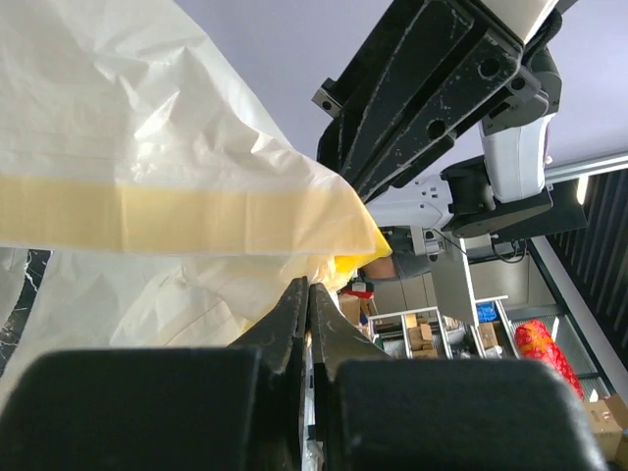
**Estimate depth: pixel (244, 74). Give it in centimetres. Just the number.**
70.0

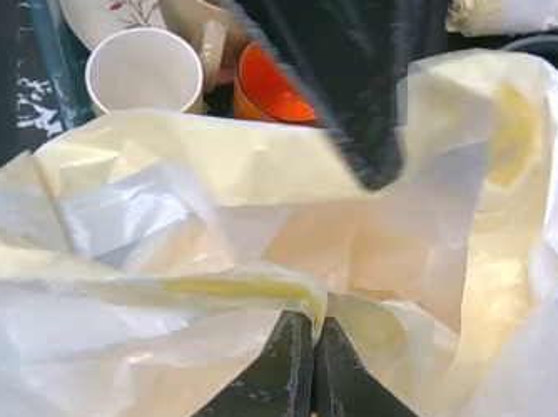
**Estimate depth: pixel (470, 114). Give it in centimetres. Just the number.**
17.8

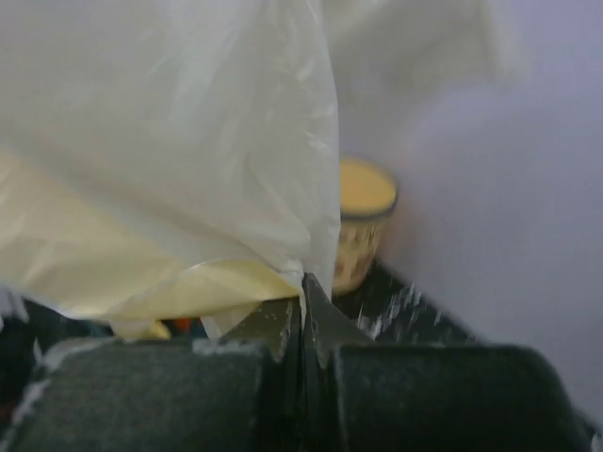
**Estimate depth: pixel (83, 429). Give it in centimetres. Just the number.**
2.9

